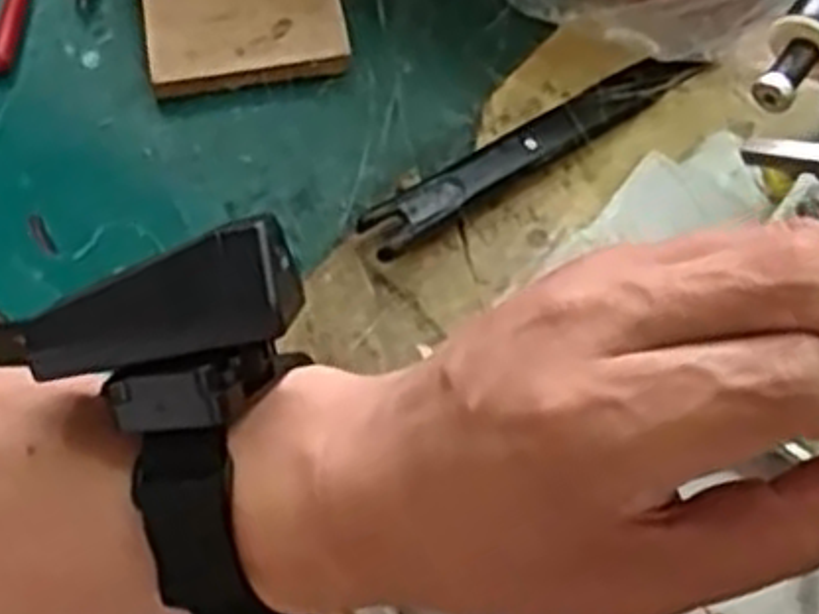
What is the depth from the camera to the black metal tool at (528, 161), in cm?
43.9
